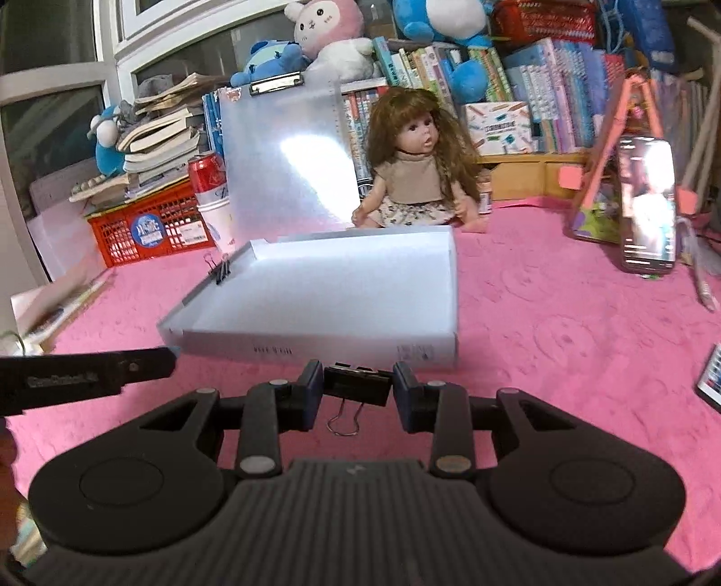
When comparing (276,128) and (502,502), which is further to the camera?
(276,128)

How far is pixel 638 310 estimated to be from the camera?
0.824ft

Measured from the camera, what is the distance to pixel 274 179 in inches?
21.40

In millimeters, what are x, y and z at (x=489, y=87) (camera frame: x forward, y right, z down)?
(510, 245, -370)

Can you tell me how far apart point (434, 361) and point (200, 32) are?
91.8 centimetres

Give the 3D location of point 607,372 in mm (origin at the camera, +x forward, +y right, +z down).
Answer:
(205, 198, 68)

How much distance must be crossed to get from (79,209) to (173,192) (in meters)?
0.310

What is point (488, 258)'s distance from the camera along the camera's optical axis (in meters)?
0.399

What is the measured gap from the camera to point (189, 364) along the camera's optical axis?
305 millimetres

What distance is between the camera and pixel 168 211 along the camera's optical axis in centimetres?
61.0

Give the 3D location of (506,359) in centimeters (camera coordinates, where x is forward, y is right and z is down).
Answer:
(24.8, 12.0, 5.9)

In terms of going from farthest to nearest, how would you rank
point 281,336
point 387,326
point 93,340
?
point 93,340 → point 387,326 → point 281,336

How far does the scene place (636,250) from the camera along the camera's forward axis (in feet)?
0.967

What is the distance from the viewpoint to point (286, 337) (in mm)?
269

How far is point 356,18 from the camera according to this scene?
51.1 centimetres

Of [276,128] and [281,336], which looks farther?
[276,128]

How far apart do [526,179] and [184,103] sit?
0.655 meters

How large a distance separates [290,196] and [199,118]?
254 mm

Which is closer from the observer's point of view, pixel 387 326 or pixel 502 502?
pixel 502 502

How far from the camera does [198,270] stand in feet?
1.736

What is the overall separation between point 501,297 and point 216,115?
562 millimetres

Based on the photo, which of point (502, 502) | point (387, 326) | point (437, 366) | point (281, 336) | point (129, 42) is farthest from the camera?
point (129, 42)

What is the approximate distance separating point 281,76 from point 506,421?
61.6cm
